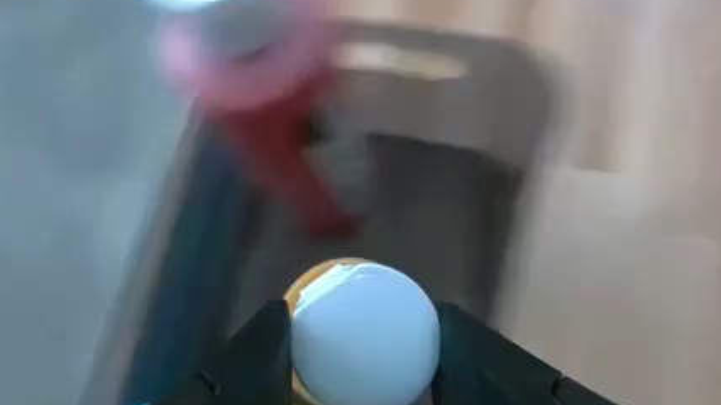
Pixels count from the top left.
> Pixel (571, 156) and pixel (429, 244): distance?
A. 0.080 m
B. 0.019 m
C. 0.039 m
A.
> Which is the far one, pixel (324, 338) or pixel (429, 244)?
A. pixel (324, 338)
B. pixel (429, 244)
B.
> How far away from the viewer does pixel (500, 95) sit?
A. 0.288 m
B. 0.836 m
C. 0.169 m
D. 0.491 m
A.
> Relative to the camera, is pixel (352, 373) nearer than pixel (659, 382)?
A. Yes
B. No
A.
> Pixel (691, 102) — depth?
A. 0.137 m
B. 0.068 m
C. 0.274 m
C.
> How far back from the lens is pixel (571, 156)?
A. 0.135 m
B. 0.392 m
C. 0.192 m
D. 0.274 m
D.
